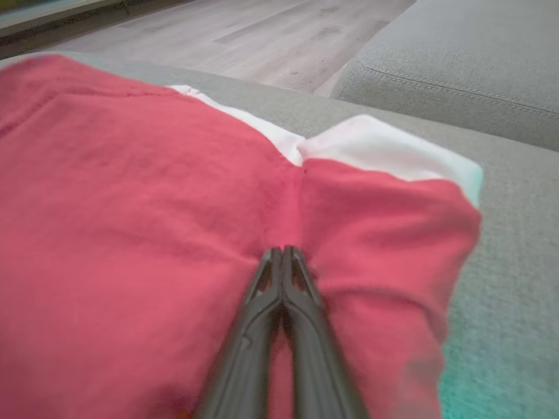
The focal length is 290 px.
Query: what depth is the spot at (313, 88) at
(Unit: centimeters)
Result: 113.1 centimeters
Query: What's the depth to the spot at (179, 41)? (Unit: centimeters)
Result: 156.0 centimeters
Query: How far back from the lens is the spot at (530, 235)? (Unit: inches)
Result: 4.9 inches
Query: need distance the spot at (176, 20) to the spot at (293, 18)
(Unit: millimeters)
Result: 735 millimeters
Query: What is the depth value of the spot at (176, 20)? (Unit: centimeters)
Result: 185.4 centimeters
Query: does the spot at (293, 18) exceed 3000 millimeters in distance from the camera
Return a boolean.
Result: false
